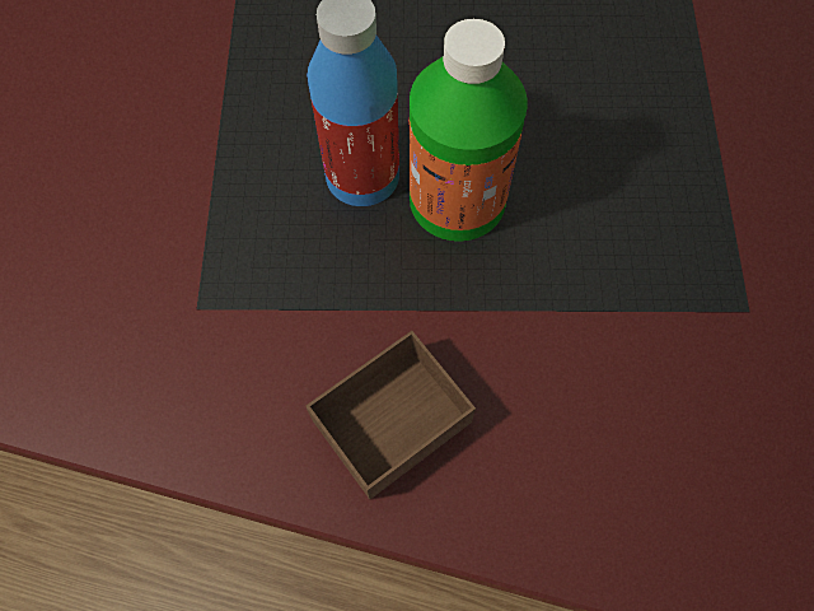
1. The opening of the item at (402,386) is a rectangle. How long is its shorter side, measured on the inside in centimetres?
6
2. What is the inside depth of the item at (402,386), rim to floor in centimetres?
3
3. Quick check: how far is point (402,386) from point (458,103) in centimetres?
17
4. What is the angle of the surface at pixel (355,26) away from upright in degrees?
89
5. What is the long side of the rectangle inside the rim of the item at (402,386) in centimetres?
7
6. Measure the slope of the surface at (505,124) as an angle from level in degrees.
56
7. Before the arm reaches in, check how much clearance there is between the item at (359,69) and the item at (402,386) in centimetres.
11
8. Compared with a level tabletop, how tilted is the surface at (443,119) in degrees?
56
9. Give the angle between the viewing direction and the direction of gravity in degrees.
23
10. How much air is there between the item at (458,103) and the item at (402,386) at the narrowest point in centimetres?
8
